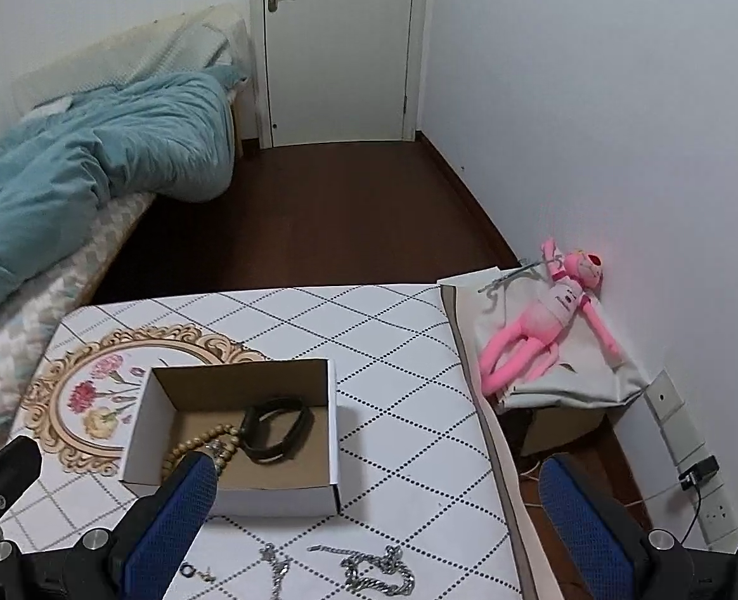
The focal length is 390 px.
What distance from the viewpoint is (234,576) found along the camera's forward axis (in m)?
0.248

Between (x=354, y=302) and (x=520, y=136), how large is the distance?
908 millimetres

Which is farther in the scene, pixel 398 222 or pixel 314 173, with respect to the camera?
pixel 314 173

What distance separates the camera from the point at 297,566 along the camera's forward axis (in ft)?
0.856

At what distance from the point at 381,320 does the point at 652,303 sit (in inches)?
21.73

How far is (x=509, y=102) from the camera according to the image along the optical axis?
1102 mm

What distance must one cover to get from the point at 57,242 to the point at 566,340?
1.042m

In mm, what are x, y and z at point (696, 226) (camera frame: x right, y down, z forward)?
(548, -145, 482)

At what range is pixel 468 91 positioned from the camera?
4.639 ft

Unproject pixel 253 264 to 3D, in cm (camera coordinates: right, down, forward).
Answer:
(-39.7, -12.9, 131.4)

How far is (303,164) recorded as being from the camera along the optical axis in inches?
77.99

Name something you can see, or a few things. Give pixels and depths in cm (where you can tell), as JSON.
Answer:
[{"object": "small black ring", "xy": [187, 573]}, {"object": "coiled chunky silver chain", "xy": [380, 573]}, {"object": "black band", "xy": [279, 429]}, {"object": "thin silver chain", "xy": [276, 585]}, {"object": "tabletop", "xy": [393, 344], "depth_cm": 44.7}]

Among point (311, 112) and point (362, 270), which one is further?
point (311, 112)

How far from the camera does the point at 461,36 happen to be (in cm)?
137.0

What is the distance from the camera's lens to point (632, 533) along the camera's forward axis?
59 millimetres

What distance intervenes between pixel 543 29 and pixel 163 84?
56.65 inches

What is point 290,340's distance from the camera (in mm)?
448

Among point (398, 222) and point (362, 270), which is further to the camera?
point (398, 222)
